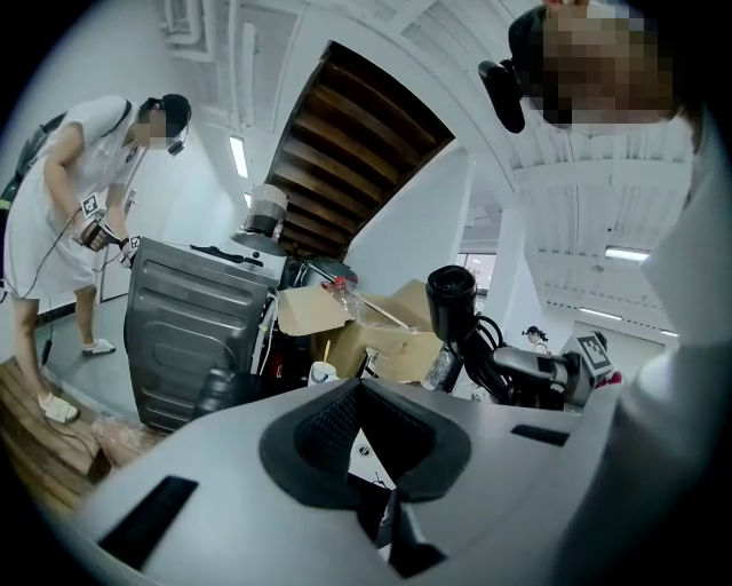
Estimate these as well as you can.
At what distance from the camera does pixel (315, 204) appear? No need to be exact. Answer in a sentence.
I'd estimate 6 feet.
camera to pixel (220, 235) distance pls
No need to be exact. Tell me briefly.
About 10 feet from the camera.
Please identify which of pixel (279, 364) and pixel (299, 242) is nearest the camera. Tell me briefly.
Pixel (279, 364), I think.
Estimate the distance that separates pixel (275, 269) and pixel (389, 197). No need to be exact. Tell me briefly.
Close to 5 feet.
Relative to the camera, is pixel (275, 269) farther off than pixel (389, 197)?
No.
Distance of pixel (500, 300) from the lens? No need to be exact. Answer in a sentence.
I'd estimate 5 feet.
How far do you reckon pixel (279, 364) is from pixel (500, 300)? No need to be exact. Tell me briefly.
approx 6 feet
